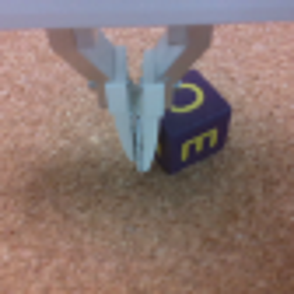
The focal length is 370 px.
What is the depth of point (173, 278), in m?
0.163
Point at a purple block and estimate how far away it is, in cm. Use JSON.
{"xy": [194, 127], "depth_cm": 17.2}
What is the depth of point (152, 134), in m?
0.225
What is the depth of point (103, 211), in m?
0.184
